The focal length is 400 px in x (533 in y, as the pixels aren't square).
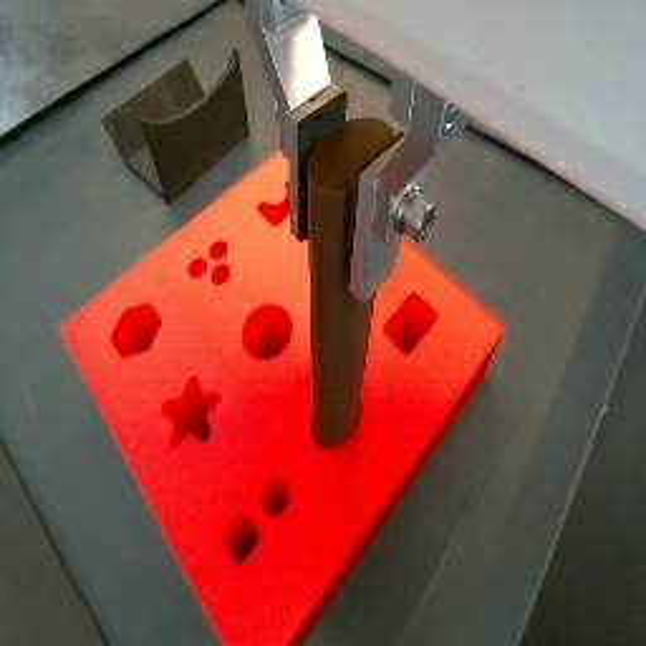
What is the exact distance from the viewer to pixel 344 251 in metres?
0.133

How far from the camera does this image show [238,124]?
44.8cm

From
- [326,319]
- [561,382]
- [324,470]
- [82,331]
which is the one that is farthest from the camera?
[561,382]

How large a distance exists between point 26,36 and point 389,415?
1.838 feet

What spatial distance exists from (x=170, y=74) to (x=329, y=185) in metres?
0.434

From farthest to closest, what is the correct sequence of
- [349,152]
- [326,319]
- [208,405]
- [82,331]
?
1. [82,331]
2. [208,405]
3. [326,319]
4. [349,152]

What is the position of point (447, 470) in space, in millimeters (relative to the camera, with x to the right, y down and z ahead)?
(95, 78, 282)

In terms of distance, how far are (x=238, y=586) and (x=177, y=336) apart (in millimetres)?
134

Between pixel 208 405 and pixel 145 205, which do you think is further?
pixel 145 205

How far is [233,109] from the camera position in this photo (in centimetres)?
43.3

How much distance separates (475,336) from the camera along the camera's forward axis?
0.892 feet

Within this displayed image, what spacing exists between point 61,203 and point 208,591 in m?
0.371

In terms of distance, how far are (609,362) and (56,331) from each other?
18.45 inches

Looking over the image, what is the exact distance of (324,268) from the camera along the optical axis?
139 millimetres

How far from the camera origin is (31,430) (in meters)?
0.307

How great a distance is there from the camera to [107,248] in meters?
0.392

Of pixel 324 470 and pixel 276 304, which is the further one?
pixel 276 304

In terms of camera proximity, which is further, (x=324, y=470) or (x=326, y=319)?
(x=324, y=470)

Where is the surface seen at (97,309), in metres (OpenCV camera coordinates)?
(-0.163, -0.009, 0.294)

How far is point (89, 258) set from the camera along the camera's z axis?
15.21 inches

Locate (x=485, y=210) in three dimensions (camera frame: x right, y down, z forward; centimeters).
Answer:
(17.2, -8.7, 39.7)

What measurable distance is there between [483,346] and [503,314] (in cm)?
8.8

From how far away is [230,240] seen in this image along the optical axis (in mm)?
320
